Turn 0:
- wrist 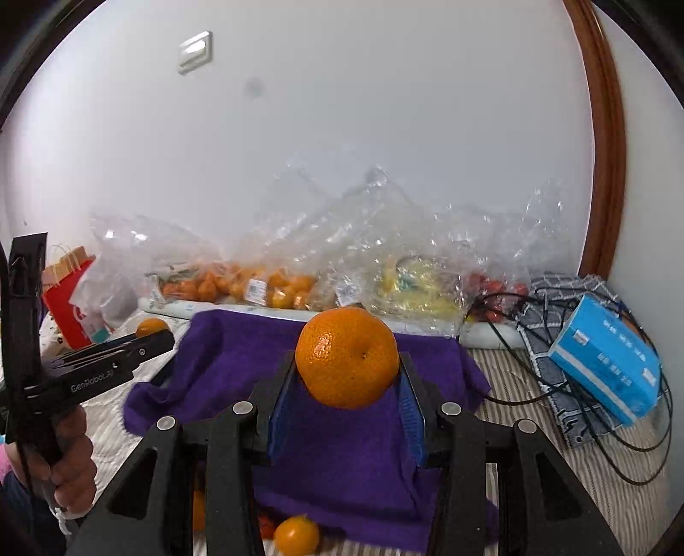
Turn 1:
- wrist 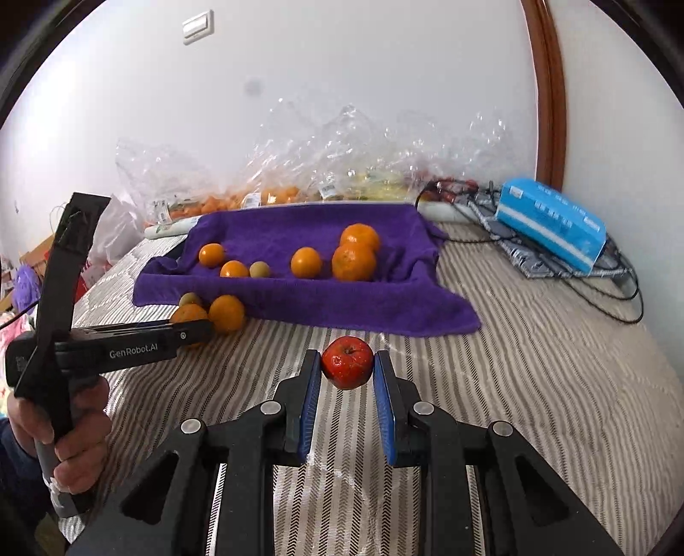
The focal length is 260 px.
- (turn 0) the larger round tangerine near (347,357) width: 4.1 cm
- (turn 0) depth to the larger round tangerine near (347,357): 9.6 cm
